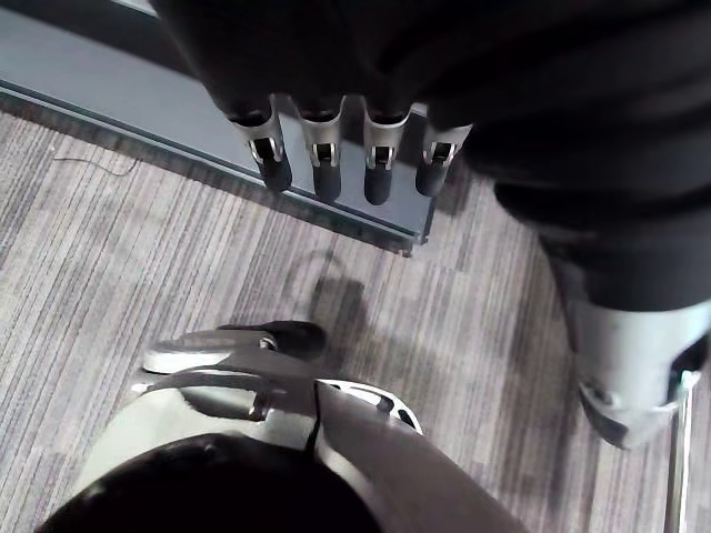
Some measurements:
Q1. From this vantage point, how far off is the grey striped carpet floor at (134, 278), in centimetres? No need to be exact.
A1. 54 centimetres

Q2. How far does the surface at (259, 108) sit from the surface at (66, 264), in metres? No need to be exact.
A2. 0.59 metres

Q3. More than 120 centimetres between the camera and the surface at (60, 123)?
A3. No

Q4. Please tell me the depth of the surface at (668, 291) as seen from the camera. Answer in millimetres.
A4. 79 millimetres

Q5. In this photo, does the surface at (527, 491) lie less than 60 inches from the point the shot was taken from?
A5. Yes

